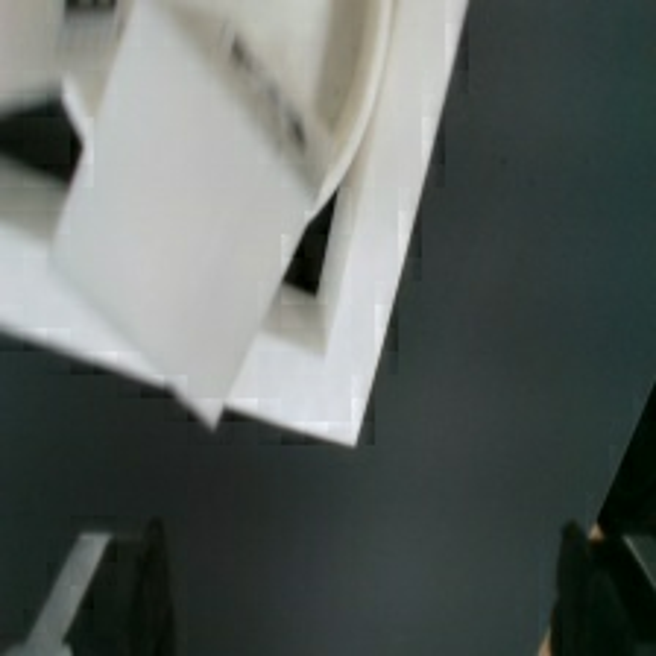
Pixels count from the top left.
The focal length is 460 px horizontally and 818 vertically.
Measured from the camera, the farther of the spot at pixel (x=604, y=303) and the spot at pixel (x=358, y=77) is the spot at pixel (x=604, y=303).
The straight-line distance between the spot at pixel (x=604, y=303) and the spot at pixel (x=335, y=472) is 0.136 meters.
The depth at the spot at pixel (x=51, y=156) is 0.168 meters.
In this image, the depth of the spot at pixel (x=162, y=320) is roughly 0.089 meters.
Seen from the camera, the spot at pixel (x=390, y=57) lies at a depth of 0.147 meters.
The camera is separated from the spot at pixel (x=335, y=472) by 0.223 meters.
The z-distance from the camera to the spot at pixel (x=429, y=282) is 0.204 meters.
